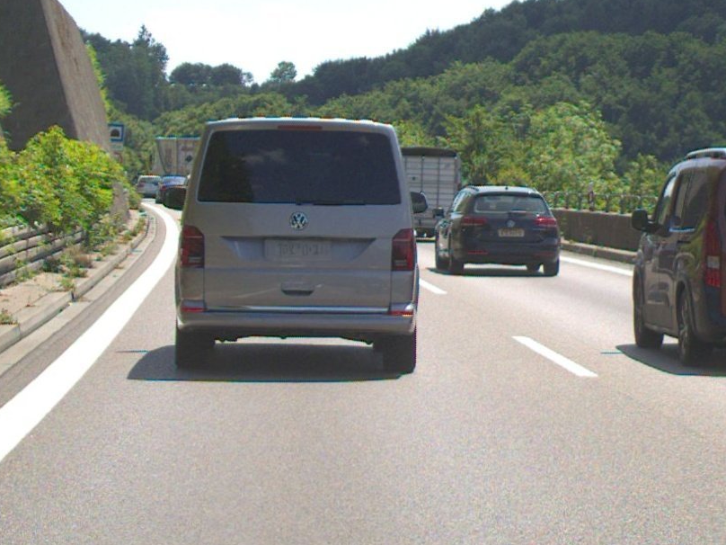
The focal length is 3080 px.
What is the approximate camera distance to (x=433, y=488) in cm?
1499

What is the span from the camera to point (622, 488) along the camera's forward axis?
1513cm

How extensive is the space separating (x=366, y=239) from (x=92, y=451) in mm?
6194

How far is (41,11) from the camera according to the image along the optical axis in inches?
2644

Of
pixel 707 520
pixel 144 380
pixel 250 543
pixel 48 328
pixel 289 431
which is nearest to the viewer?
pixel 250 543

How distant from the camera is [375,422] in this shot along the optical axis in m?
18.9

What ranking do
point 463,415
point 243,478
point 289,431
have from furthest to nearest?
1. point 463,415
2. point 289,431
3. point 243,478

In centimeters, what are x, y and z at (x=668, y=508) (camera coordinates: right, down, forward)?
(140, 108, 1417)

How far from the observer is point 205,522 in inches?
528

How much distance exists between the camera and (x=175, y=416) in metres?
19.0

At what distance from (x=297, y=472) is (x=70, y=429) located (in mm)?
2765

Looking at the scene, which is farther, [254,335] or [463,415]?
[254,335]

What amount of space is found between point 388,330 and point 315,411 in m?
2.88

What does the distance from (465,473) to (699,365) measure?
32.5ft

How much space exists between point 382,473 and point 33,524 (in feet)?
9.52

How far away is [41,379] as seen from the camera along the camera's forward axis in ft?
72.9

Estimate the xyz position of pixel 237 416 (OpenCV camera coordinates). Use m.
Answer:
(-0.78, 0.89, 19.17)

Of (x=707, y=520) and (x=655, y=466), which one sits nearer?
(x=707, y=520)

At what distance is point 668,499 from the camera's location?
14648 mm

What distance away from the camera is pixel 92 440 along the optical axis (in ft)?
57.2

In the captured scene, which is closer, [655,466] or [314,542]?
[314,542]

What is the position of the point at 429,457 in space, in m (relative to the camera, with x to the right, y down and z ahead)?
(0.36, 0.99, 16.61)

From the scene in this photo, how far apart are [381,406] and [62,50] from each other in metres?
47.9
